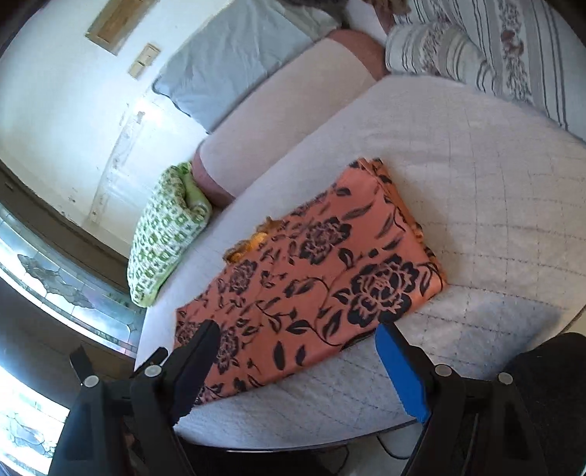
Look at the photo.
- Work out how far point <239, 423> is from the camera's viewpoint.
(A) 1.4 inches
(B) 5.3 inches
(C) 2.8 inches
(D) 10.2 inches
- (D) 10.2 inches
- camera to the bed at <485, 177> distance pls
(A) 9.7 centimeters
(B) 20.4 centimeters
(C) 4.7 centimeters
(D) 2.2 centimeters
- (B) 20.4 centimeters
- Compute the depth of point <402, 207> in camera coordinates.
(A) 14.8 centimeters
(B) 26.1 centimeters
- (B) 26.1 centimeters
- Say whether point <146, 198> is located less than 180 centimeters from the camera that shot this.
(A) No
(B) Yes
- (B) Yes
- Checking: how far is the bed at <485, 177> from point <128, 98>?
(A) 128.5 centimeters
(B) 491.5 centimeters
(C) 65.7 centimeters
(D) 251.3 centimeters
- (A) 128.5 centimeters
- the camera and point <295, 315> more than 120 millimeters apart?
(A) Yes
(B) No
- (A) Yes
